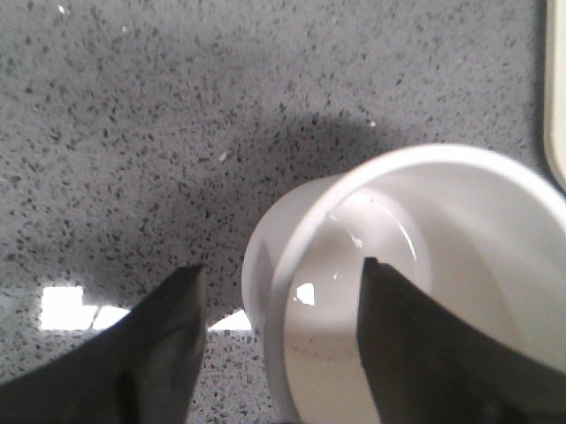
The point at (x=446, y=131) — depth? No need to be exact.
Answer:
Approx. 200 mm
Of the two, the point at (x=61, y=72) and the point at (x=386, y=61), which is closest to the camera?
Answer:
The point at (x=61, y=72)
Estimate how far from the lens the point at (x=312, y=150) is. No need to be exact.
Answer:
Approx. 186 mm
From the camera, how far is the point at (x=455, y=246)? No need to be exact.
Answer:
Approx. 163 mm
